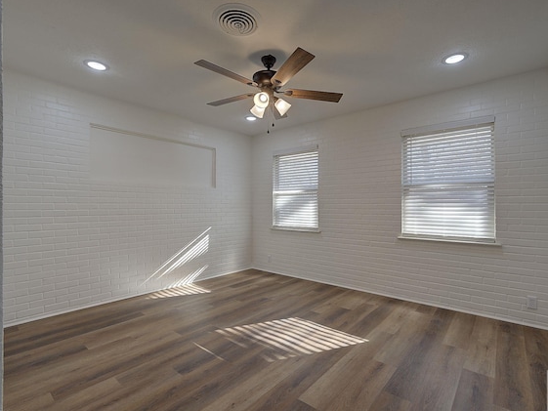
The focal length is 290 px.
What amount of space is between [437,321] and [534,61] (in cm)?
279

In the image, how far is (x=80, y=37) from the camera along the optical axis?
2477 mm

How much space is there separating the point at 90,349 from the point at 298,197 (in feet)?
11.4

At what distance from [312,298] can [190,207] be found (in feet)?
7.83

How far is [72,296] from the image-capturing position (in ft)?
11.5

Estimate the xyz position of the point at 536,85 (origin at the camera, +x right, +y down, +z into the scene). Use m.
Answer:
(2.72, -1.24, 2.87)

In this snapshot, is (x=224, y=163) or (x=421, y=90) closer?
(x=421, y=90)

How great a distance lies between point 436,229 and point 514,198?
2.80 ft

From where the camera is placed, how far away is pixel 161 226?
436 centimetres

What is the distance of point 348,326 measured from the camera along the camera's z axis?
301 cm

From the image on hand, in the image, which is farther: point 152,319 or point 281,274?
point 281,274

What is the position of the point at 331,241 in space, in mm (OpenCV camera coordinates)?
(920, 572, 4514)

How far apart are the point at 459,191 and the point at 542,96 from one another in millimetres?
1206

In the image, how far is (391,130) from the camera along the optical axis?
3871 mm

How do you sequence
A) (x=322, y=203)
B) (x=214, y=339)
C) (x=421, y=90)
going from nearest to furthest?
(x=214, y=339), (x=421, y=90), (x=322, y=203)

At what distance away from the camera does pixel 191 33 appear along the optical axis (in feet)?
7.83

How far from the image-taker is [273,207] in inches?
211

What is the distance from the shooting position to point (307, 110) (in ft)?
13.8

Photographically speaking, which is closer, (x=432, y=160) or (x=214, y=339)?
(x=214, y=339)

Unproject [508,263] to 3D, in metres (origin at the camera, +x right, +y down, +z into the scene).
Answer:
(2.54, 0.62, 3.02)

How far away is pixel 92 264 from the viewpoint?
3.67 m

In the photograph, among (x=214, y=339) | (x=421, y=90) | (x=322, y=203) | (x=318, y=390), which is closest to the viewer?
(x=318, y=390)

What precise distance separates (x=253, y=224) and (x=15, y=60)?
395cm
